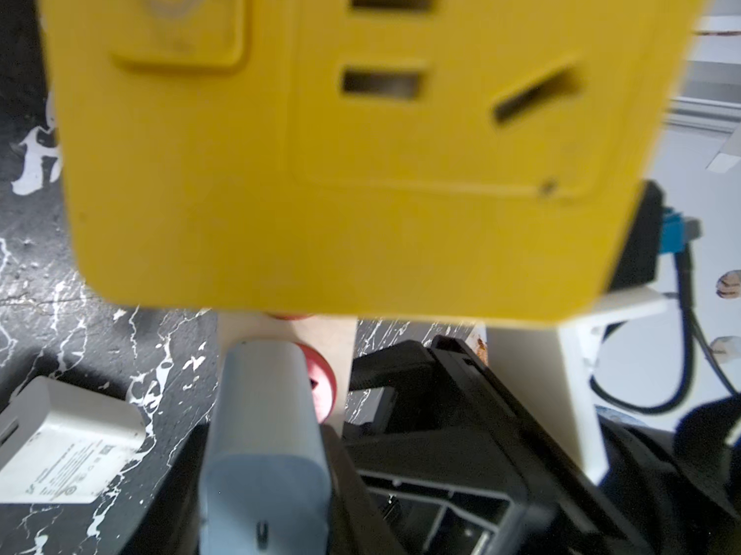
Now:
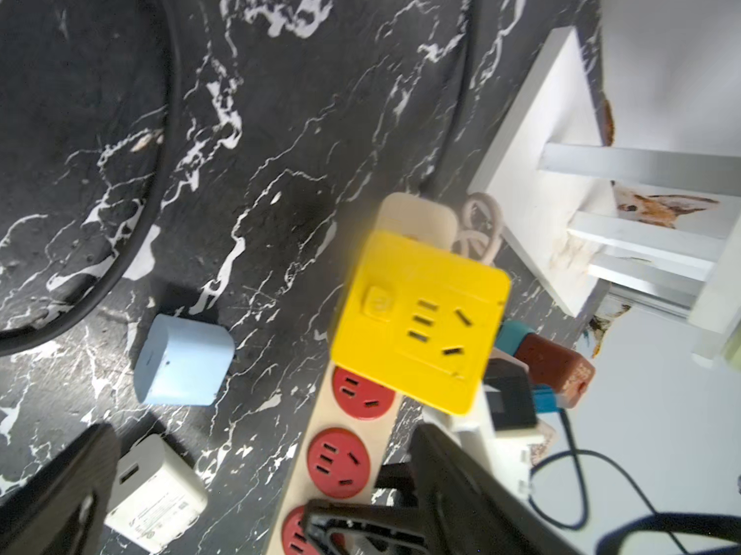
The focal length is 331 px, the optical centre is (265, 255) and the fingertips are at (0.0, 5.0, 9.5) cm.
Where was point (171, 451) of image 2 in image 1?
[73, 392]
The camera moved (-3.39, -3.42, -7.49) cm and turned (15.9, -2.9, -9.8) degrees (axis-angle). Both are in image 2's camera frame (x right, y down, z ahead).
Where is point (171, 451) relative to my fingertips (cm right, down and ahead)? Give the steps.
In image 1: (73, 392)
Lens distortion: small
With the camera's turn undone = (73, 392) rotated by (-15.9, 2.9, 9.8) degrees = (36, 469)
Disparity in x = 36 − 171 = -135 px
Pixels from centre = 36 − 265 = -229 px
Depth = (focal length × move right − pixels from centre × move ahead) / disparity = (331 × (-3.39) − (-229) × (-7.49)) / (-135) = (-1122.09 − 1715.21) / (-135) = -2837.3 / (-135) = 21.0 cm
Right of the camera ≈ -6.0 cm
Down from the camera ≈ 11.7 cm
From the fingertips = (right, down, depth) − fingertips = (-6.0, 11.7, 21.0) − (0.0, 5.0, 9.5) = (-6.0, 6.7, 11.5) cm
Between the fingers? no
